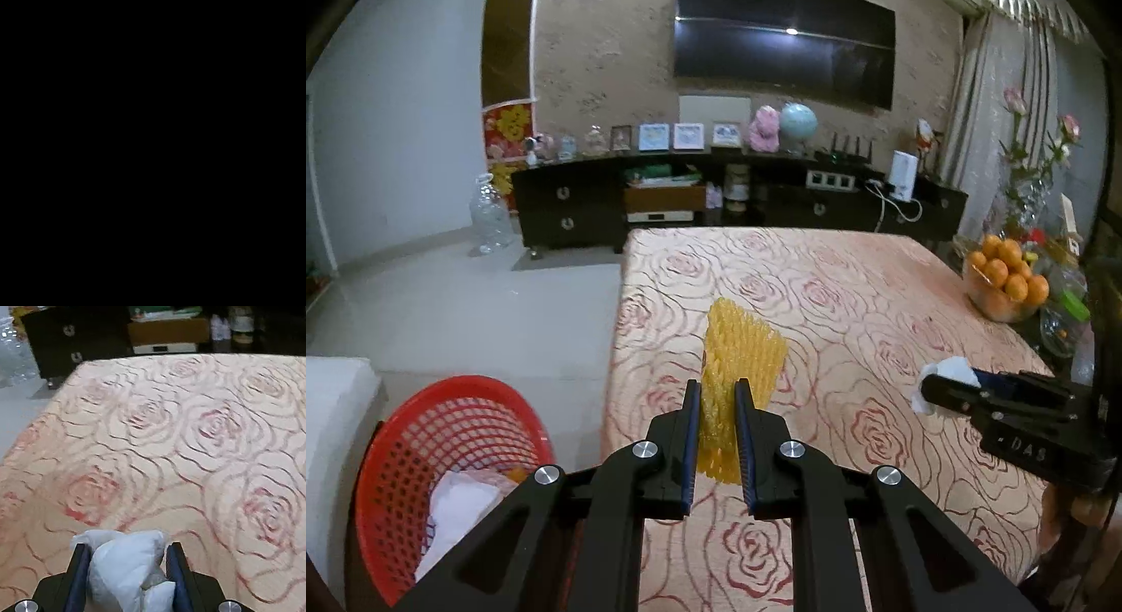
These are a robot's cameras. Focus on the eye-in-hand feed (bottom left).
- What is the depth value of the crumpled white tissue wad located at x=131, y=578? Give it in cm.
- Depth: 9.2 centimetres.
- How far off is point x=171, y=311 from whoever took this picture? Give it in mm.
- I'd say 1227 millimetres.
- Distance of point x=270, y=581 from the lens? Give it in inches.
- Somewhere near 7.6 inches.
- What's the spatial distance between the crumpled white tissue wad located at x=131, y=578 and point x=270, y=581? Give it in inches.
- About 5.8 inches.
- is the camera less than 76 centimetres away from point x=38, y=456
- Yes.
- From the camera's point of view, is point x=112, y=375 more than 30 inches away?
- No.
